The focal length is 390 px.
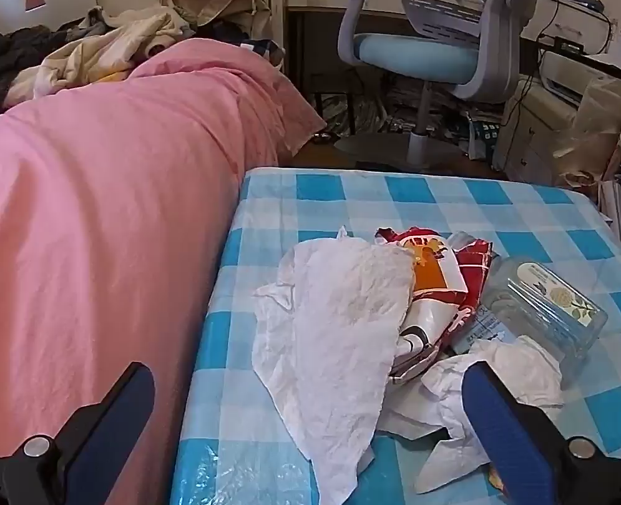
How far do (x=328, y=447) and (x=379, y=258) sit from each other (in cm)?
11.6

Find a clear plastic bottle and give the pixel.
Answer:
(545, 308)

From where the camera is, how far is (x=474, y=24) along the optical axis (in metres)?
0.638

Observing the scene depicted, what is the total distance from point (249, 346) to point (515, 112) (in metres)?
1.378

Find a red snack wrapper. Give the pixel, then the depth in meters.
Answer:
[439, 264], 0.260 meters

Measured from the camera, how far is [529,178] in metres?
1.169

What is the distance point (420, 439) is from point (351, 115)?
1.432 meters

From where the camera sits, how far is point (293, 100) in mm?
778

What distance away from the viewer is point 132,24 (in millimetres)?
704

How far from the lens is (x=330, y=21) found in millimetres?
1457

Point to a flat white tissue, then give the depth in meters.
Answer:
[339,333], 0.223 meters

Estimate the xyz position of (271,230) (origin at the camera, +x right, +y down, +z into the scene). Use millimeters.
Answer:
(-40, -22, 389)

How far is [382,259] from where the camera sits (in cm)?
23.2

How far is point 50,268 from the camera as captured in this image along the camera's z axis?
26.2cm

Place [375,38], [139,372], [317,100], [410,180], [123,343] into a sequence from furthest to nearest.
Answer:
[317,100] → [375,38] → [410,180] → [123,343] → [139,372]

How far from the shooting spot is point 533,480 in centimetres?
6.3

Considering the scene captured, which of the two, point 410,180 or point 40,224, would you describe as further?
point 410,180

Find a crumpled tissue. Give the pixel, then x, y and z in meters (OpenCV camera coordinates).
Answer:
(534,373), at (0.133, 0.071, 0.192)

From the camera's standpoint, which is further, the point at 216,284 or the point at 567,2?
the point at 567,2

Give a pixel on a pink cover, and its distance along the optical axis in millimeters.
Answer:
[27, 259], 267 millimeters

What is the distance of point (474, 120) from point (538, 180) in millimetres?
459

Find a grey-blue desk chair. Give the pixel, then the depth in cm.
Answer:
[439,27], 66.8 cm

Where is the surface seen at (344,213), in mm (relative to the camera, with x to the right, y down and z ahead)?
(37, -43, 418)
